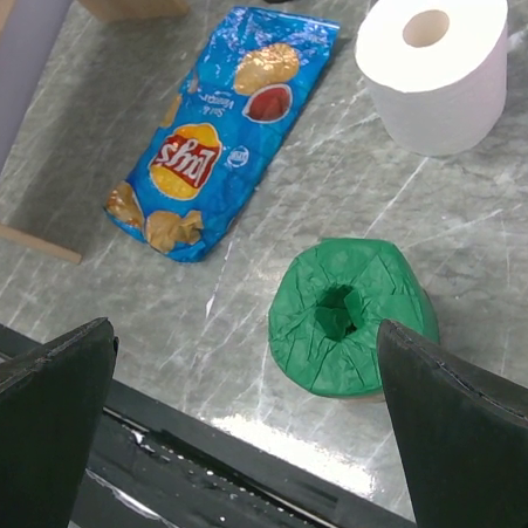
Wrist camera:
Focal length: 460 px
Question: Suppose the image were accidentally flipped horizontally. Would the white paper towel roll at <430, 50> then show up to the left or right of the dark green paper towel roll at <347, 285>?
Answer: left

Question: Compared with the left side of the image, does the right side show less or more of the dark green paper towel roll at <347, 285>?
Answer: more

